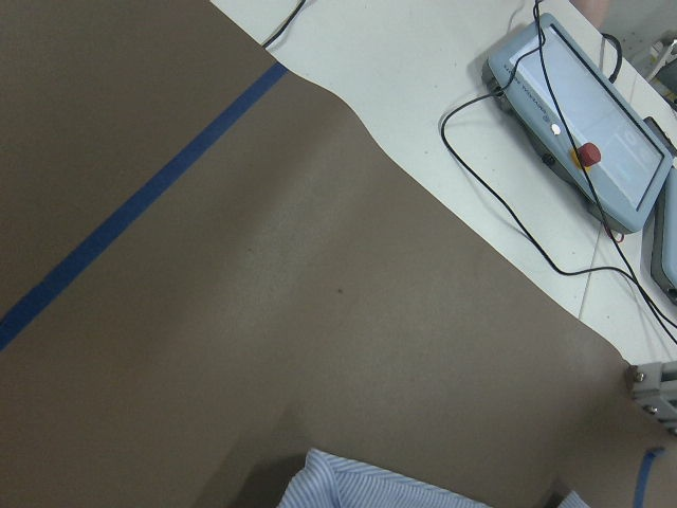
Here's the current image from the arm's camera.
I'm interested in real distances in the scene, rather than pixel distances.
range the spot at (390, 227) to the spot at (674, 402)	25.7cm
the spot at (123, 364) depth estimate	23.2cm
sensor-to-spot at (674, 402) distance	37.1cm
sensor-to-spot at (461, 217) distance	53.5cm
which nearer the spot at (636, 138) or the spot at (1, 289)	the spot at (1, 289)
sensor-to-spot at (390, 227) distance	33.9cm
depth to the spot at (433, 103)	57.8cm
